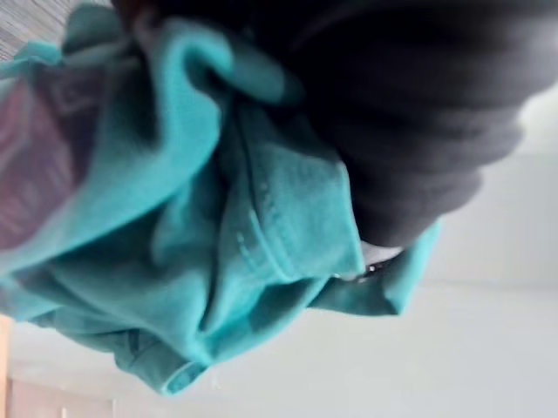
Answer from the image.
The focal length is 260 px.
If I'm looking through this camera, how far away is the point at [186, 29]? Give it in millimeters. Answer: 51 mm.
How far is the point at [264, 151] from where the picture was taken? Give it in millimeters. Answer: 61 mm.
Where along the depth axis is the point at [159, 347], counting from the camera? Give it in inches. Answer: 3.8 in.
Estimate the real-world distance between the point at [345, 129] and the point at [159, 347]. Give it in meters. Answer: 0.096 m.
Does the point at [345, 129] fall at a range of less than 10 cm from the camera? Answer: Yes.
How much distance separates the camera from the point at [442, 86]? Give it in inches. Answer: 2.0 in.
